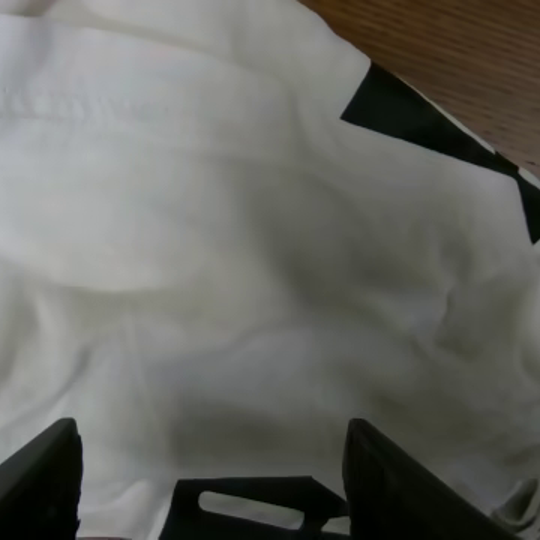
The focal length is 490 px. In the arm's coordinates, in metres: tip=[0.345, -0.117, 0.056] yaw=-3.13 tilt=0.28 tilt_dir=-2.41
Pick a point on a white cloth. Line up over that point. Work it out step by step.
White cloth: pixel (188, 255)
Where the gripper would land: (173, 326)
Gap right in the picture ≈ 0.004 m
Gap up in the picture ≈ 0.023 m
Picture right, in the arm's axes = (cos(yaw), sin(yaw)) = (cos(-3.13), sin(-3.13)) = (-1.000, -0.012)
Picture up, in the arm's axes = (-sin(yaw), cos(yaw)) = (0.012, -1.000)
Move = gap right * picture right + gap up * picture up = 0.004 * (-1.000, -0.012) + 0.023 * (0.012, -1.000) = (-0.004, -0.023) m
New position = tip + move = (0.345, -0.117) + (-0.004, -0.023) = (0.341, -0.140) m
Distance to move = sqrt((-0.004)^2 + (-0.023)^2) = 0.023 m
Lined up before the move (within 0.02 m)? 0.023 >= 0.02, so no
